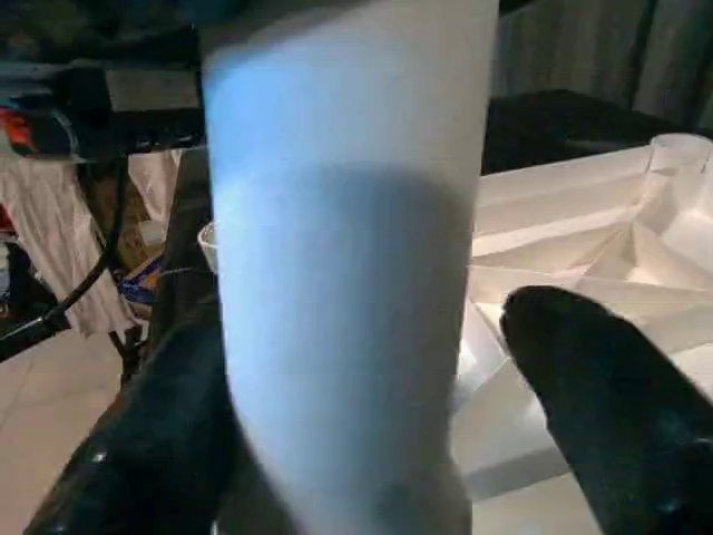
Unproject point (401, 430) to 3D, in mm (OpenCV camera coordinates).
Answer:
(7, 25, 68)

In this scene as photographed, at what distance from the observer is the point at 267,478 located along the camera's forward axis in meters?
0.069

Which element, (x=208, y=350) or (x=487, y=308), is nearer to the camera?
(x=208, y=350)

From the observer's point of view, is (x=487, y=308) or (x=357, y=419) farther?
(x=487, y=308)

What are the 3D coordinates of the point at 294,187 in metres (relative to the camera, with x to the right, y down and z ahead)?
(-0.008, -0.010, 0.055)

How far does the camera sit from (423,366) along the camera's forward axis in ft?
0.219

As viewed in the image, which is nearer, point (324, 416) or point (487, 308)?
point (324, 416)

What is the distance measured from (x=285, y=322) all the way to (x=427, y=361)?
2.3 centimetres

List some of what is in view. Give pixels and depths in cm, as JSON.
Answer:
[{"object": "leg", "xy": [347, 280], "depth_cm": 5.8}]

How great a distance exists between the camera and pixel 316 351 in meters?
0.061

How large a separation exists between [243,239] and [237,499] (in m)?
0.044

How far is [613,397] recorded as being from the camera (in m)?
0.067

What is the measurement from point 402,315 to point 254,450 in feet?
0.106

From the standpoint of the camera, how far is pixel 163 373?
0.067m

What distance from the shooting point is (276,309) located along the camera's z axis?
60 millimetres

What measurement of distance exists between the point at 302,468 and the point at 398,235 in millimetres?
39

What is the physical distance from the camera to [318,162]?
54mm

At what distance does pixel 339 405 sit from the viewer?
0.208 ft
